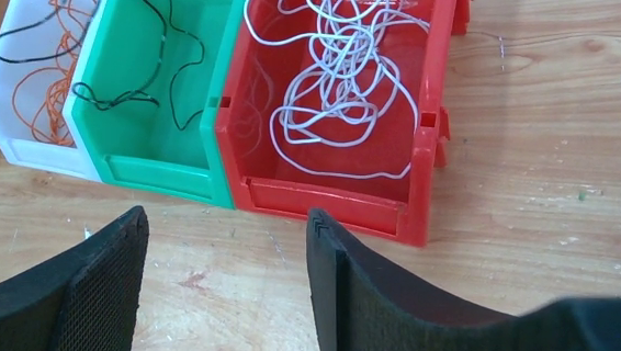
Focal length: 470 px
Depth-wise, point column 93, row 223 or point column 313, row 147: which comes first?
point column 313, row 147

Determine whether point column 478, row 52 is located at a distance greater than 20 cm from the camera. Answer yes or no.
Yes

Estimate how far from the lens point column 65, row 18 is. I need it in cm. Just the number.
41.1

